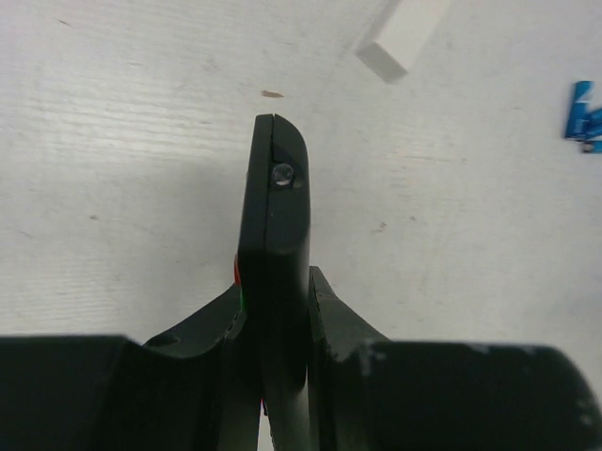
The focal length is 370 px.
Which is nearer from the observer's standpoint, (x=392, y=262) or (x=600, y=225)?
(x=392, y=262)

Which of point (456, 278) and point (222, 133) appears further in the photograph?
point (456, 278)

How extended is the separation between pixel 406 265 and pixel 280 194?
210 millimetres

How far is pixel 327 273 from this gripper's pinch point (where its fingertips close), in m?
0.106

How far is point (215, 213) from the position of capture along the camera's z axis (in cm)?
22.4

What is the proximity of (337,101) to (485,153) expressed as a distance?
0.401 ft

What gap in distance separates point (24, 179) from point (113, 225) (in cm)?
4.9

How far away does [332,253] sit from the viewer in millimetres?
250

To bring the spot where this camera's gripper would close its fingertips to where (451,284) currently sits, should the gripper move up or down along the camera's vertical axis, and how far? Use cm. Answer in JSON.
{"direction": "down", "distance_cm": 2.5}

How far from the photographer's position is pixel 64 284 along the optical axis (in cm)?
20.7

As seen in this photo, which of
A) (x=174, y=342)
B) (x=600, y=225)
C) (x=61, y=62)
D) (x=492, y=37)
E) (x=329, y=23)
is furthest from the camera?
(x=600, y=225)

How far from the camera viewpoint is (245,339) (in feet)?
0.249

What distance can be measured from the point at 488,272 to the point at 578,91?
15.4 cm

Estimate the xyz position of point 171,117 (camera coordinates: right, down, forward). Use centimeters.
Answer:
(-7.2, -6.3, 20.8)

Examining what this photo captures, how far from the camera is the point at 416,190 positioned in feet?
0.852

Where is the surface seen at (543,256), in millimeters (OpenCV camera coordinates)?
(203, 22, 304)

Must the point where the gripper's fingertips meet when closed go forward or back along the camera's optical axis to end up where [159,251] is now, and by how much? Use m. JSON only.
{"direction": "forward", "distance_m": 0.069}

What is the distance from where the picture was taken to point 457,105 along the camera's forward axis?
258 mm

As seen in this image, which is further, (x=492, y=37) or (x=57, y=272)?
(x=492, y=37)

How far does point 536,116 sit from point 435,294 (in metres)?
0.156

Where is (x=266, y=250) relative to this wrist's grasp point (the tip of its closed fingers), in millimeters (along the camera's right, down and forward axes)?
(-1, -13, -81)

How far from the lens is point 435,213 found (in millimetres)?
268

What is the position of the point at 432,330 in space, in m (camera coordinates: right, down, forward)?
(0.103, 0.078, 0.284)

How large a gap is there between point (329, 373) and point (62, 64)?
0.735 feet

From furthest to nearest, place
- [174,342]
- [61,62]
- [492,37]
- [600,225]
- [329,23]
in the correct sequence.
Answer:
[600,225]
[492,37]
[329,23]
[61,62]
[174,342]

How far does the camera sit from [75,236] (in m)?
0.204

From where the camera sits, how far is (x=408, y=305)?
0.274 meters
